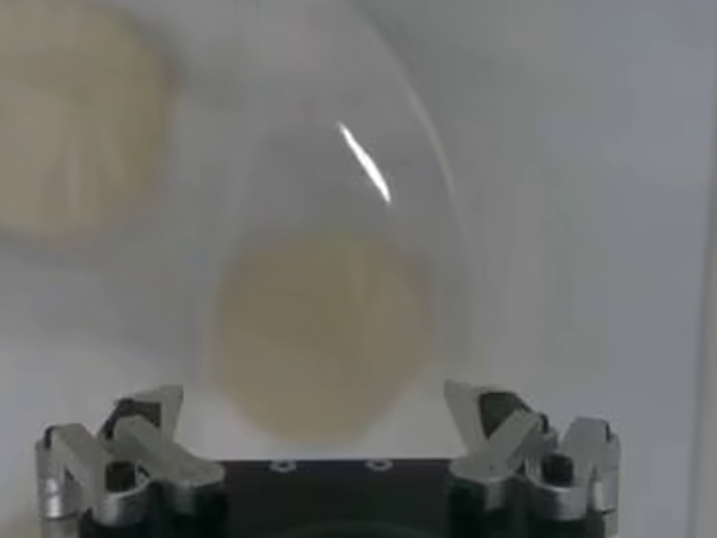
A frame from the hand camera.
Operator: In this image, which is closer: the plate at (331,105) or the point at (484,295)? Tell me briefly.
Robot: It looks like the plate at (331,105) is nearer.
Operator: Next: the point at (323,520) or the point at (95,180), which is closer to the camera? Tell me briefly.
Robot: The point at (323,520) is the nearer one.
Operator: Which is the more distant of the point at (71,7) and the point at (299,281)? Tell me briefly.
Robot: The point at (299,281) lies farther out.
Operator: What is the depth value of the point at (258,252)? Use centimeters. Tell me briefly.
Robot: It's roughly 26.0 cm from the lens.
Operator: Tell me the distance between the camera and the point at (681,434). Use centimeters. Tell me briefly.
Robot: It's 36.9 cm away.
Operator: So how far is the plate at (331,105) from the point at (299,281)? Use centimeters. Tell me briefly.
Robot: Approximately 7.3 cm.
